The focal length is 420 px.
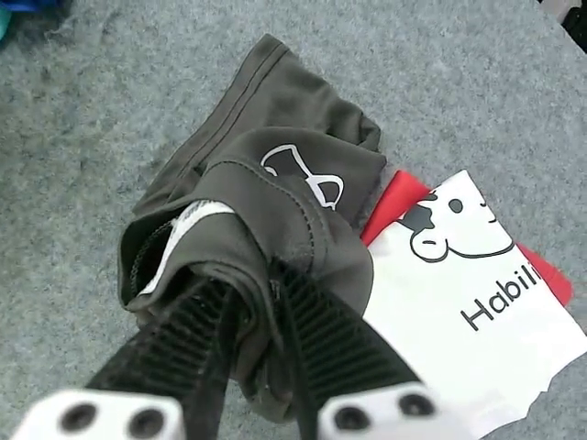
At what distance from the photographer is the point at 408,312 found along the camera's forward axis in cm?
28.7

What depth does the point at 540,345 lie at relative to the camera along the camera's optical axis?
0.30 metres

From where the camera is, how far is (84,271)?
0.898 feet

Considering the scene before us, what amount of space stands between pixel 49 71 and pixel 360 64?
0.711ft

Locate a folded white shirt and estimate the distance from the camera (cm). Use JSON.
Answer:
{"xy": [468, 293], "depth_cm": 29.9}

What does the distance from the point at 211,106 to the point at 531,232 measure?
0.28 metres

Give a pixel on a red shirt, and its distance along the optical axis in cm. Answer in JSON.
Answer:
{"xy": [395, 202], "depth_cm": 31.2}

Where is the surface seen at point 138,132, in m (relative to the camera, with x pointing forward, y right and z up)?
(0.283, -0.101, 0.056)

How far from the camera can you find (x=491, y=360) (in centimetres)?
29.8

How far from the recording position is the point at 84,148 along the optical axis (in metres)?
0.27

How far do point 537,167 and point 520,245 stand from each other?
71 millimetres

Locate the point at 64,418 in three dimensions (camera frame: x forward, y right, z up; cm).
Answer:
(7.3, -3.9, -3.6)

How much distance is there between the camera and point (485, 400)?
0.965 ft

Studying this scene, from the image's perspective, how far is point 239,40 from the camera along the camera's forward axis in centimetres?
30.1

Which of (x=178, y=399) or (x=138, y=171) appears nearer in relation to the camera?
(x=178, y=399)

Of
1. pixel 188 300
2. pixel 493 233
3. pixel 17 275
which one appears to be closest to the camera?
pixel 188 300

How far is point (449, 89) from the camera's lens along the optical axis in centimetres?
33.6

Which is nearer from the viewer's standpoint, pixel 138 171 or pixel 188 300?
pixel 188 300
